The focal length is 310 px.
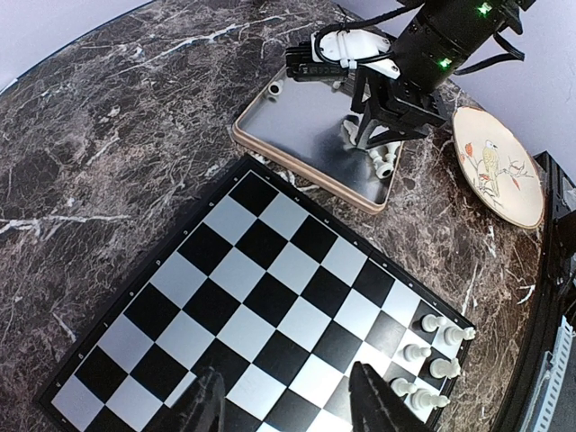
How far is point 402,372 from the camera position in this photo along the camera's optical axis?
222 mm

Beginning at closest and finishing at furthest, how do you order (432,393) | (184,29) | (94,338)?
(94,338) < (432,393) < (184,29)

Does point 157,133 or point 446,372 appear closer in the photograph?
point 446,372

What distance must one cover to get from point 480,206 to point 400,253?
158 mm

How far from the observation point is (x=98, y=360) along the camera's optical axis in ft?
0.587

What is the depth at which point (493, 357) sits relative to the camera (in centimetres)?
26.0

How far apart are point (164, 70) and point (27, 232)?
0.764ft

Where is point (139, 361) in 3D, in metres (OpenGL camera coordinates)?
(-0.099, -0.101, -0.186)

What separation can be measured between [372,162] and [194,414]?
1.002 feet

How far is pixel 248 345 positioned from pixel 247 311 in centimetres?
2.5

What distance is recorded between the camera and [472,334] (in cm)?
22.0

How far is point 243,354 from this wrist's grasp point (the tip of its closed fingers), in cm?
12.4

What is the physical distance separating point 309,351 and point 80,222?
0.218 metres

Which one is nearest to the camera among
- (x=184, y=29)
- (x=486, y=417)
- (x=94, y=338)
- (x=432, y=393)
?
(x=94, y=338)

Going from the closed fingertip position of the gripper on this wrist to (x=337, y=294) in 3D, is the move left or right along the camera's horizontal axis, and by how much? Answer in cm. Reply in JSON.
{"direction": "right", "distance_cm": 4.4}

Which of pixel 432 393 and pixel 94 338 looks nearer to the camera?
pixel 94 338

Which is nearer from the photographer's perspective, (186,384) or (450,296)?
(186,384)

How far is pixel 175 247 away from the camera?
226mm

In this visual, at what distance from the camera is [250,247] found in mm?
239

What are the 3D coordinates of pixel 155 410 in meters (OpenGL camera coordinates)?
(-0.087, -0.135, -0.175)

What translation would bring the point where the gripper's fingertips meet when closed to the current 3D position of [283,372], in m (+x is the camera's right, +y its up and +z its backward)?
(0.000, -0.058, -0.113)

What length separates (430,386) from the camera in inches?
8.69

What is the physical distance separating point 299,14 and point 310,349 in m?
0.477

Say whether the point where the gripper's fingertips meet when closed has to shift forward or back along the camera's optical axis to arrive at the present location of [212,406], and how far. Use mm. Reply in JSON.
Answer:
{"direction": "back", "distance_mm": 19}

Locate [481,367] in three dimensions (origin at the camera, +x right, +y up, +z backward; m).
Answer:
(0.215, -0.160, -0.253)

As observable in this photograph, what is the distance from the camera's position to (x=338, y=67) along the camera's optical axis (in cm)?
23.4

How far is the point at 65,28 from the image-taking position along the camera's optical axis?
1.017 ft
